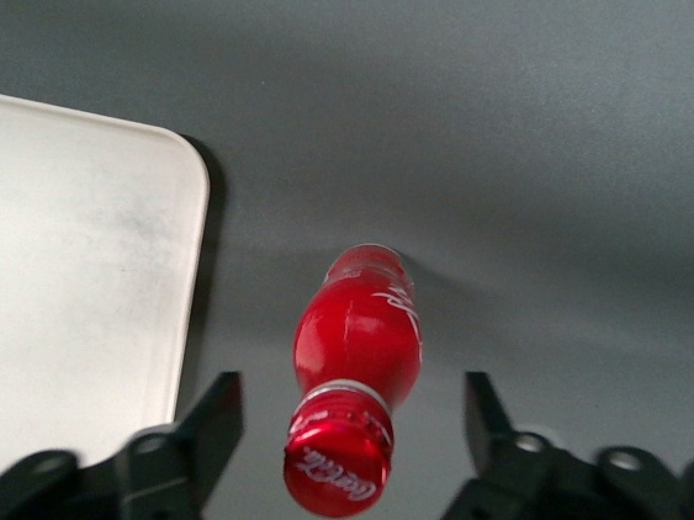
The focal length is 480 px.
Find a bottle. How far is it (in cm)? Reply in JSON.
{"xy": [359, 333], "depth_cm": 16.3}
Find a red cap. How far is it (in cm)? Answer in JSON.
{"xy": [339, 446], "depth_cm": 11.2}
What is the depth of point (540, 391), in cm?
30.4
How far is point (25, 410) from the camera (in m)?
0.31
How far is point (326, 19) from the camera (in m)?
0.28
